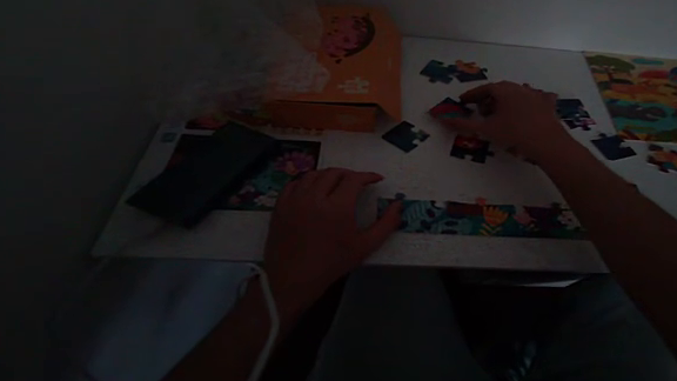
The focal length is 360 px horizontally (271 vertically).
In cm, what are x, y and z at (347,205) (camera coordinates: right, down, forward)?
(0.9, 1.7, 32.7)

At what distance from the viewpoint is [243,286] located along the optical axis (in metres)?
0.345

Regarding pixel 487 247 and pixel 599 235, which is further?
pixel 487 247

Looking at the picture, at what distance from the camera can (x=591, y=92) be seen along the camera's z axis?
457 millimetres

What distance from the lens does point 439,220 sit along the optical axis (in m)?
0.373

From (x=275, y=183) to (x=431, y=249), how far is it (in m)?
0.184

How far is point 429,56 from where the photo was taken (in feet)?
1.631

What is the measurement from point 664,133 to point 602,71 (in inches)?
6.05

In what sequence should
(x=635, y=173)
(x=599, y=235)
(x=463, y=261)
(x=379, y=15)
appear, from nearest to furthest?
1. (x=599, y=235)
2. (x=463, y=261)
3. (x=635, y=173)
4. (x=379, y=15)

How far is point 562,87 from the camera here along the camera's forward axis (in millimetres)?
459

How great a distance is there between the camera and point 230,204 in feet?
1.264

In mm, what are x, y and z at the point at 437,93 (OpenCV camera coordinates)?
(132, -169, 455)

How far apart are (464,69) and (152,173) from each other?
1.394 ft

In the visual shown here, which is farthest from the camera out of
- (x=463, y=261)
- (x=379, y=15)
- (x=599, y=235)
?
(x=379, y=15)

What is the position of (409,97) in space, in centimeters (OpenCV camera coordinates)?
(9.2, -15.9, 45.2)

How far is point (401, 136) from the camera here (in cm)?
42.2

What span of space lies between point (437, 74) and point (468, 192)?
9.30 inches

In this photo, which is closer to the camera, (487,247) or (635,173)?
(487,247)

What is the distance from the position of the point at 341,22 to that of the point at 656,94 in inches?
18.69

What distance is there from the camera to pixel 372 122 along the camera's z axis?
16.44 inches

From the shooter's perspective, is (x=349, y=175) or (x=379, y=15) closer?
(x=349, y=175)

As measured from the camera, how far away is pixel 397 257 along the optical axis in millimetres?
356

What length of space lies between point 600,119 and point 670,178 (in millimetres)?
128
